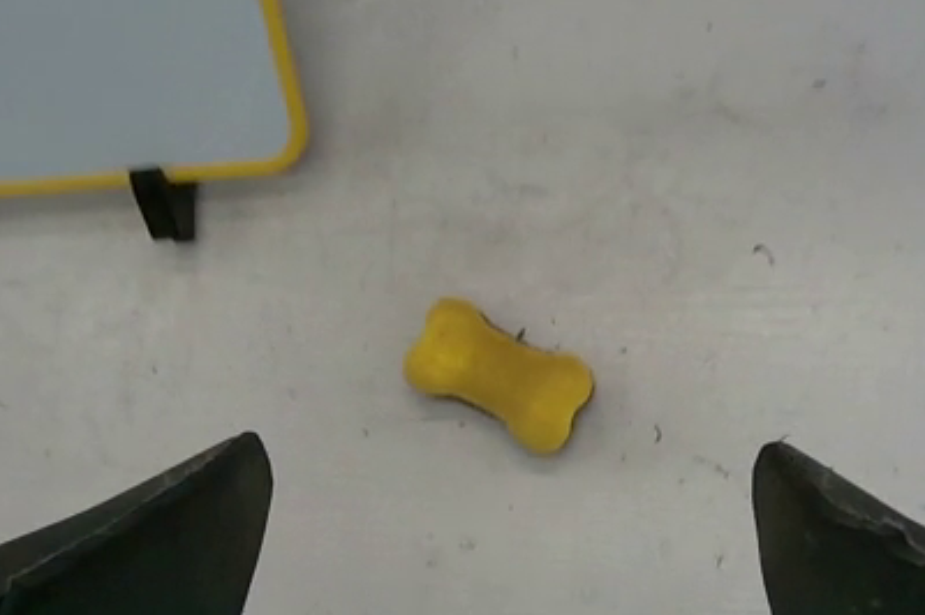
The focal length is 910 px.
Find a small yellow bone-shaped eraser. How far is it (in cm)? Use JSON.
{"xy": [528, 387], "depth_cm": 35.3}
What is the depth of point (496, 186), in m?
0.383
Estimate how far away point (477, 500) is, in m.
0.370
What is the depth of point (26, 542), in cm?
9.8
